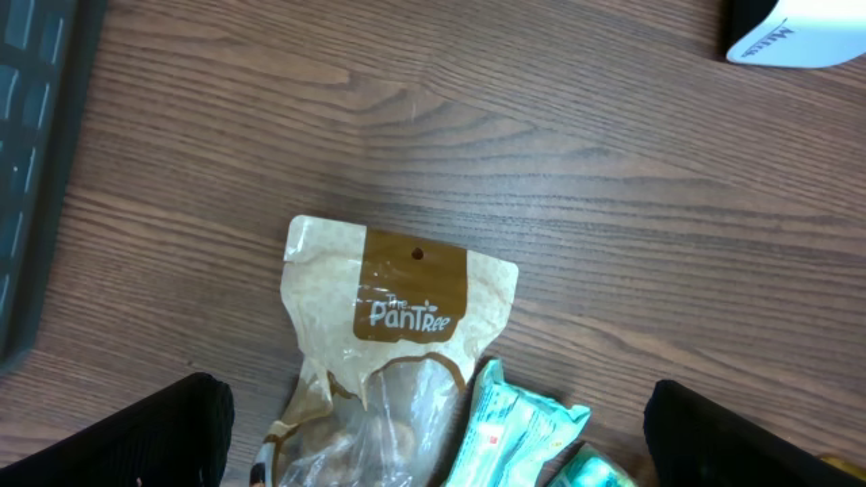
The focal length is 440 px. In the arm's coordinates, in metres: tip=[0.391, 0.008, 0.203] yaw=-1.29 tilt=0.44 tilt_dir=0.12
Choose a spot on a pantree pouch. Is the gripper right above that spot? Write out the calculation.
Pantree pouch: pixel (398, 299)
Where the gripper would land: (411, 298)
Offset right in the image ≈ -0.008 m
Offset up in the image ≈ -0.001 m
Image right, in the arm's axes = (cos(yaw), sin(yaw)) = (cos(-1.29), sin(-1.29)) = (0.277, -0.961)
Image up, in the arm's axes = (-sin(yaw), cos(yaw)) = (0.961, 0.277)
Move = offset right × image right + offset up × image up = -0.008 × (0.277, -0.961) + (-0.001) × (0.961, 0.277) = (-0.003, 0.007) m
New position = tip + move = (0.391, 0.008) + (-0.003, 0.007) = (0.388, 0.015) m
Distance to move = √((-0.003)² + 0.007²) = 0.008 m
Lined up (within 0.02 m)? 0.008 < 0.02, so yes
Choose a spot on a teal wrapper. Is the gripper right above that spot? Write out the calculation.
Teal wrapper: pixel (590, 466)
Where the gripper would land: (411, 298)
Offset right in the image ≈ 0.120 m
Offset up in the image ≈ -0.117 m
Image right, in the arm's axes = (cos(yaw), sin(yaw)) = (cos(-1.29), sin(-1.29)) = (0.277, -0.961)
Image up, in the arm's axes = (-sin(yaw), cos(yaw)) = (0.961, 0.277)
Move = offset right × image right + offset up × image up = 0.120 × (0.277, -0.961) + (-0.117) × (0.961, 0.277) = (-0.079, -0.148) m
New position = tip + move = (0.391, 0.008) + (-0.079, -0.148) = (0.312, -0.140) m
Distance to move = √((-0.079)² + (-0.148)²) = 0.168 m
Lined up (within 0.02 m)? 0.168 ≥ 0.02, so no
